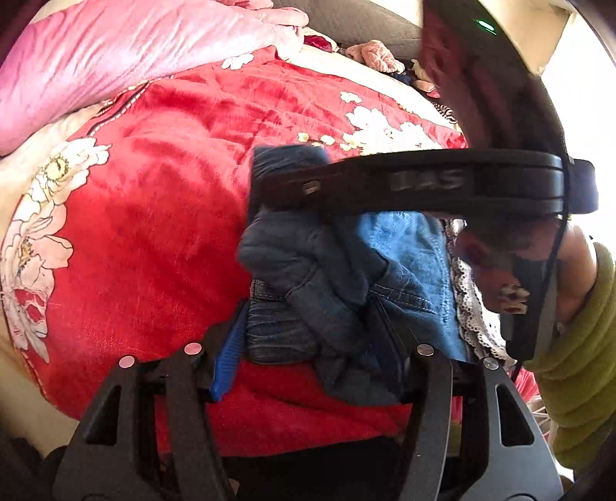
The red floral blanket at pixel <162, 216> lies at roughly 5.2 inches from the camera.
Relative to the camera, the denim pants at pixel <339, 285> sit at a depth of 3.8 inches.
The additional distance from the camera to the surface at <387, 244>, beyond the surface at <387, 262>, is 2.5 inches.
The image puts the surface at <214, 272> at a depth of 5.0 inches.
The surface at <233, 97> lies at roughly 9.6 inches from the camera.
